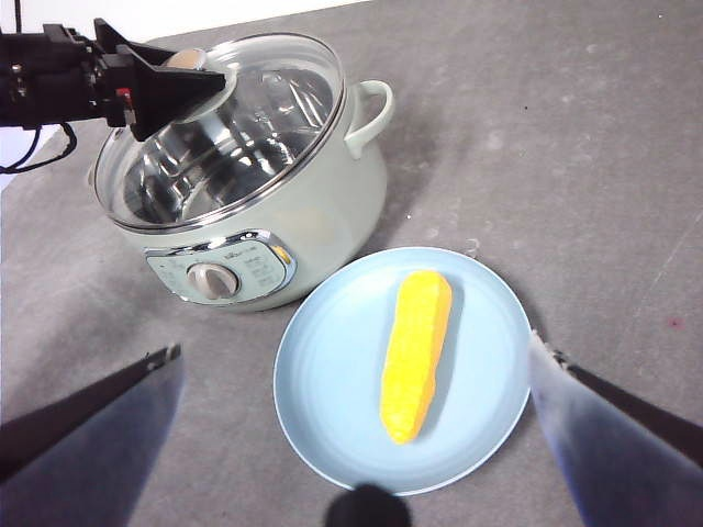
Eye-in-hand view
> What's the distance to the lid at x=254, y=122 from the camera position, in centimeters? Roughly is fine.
54cm
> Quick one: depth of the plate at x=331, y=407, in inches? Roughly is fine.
15in
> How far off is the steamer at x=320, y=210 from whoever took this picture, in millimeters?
396mm
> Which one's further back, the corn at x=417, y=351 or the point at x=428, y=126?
The point at x=428, y=126
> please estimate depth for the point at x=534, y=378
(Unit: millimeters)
128mm
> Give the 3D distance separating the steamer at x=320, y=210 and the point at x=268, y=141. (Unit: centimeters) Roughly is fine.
19cm
